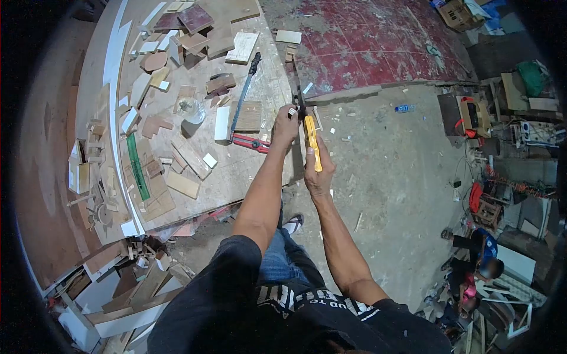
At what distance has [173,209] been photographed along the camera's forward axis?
53.2 centimetres

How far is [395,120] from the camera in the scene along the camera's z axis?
1314mm

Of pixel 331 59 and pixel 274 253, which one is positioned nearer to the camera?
pixel 274 253

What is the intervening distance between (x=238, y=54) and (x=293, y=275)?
78.1cm

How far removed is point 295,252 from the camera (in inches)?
33.67

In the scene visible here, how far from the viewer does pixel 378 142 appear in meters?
1.342

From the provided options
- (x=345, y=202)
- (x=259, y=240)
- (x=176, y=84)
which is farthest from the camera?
(x=345, y=202)

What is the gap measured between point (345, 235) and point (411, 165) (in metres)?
1.446

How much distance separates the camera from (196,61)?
46.5cm

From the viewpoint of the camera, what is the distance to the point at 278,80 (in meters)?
0.522

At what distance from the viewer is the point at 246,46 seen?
46.8 cm

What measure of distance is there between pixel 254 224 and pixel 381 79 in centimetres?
142.9

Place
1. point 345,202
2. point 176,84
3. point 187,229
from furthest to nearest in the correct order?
point 345,202
point 187,229
point 176,84

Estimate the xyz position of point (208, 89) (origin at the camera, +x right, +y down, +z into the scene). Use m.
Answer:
(-0.273, -0.302, 0.484)

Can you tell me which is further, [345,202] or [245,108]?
[345,202]

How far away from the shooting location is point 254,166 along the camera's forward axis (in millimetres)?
555

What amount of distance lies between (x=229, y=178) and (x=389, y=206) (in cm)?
139.5

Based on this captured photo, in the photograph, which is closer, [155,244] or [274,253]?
[274,253]

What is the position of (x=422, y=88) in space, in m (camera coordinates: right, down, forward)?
(1.231, -0.905, 1.225)

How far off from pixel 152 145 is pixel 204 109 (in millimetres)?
242

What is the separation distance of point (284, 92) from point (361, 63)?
99.1cm

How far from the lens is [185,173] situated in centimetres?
52.6

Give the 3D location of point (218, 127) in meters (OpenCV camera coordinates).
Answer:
(-0.226, -0.168, 0.501)
